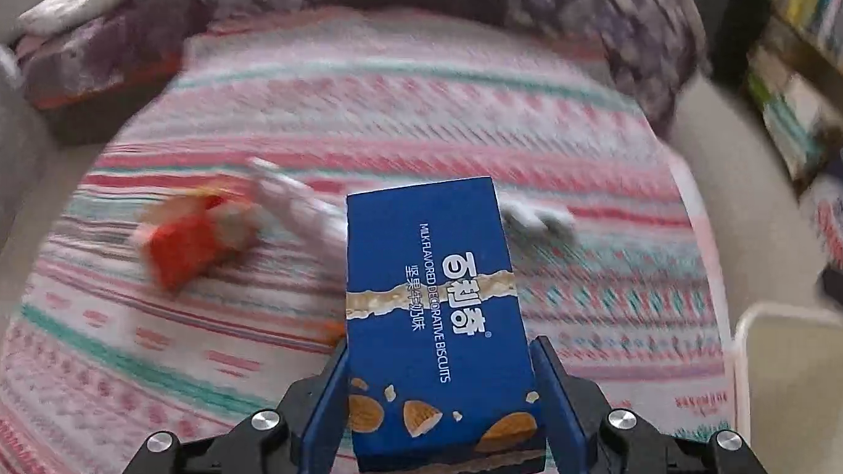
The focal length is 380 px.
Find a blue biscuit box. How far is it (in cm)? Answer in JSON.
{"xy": [443, 400], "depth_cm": 10.1}
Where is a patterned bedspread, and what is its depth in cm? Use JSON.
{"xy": [357, 102], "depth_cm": 31.8}
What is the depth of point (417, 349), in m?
0.11
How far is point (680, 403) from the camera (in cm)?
18.3
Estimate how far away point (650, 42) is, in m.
0.40
